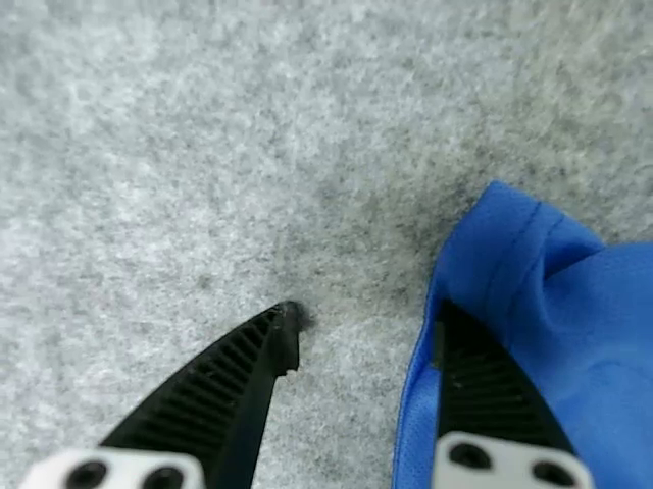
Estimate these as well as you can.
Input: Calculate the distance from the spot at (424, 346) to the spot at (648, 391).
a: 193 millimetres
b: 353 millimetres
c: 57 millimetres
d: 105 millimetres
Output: c
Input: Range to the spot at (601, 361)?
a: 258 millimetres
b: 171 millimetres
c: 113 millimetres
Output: c
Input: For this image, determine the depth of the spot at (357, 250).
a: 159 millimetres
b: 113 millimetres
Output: b
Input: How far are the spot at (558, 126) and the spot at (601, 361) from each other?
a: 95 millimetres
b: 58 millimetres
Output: b
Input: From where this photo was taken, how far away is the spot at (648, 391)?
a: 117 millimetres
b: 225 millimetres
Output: a
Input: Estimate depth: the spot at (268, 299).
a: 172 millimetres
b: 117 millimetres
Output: b
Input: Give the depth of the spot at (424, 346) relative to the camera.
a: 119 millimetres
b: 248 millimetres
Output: a
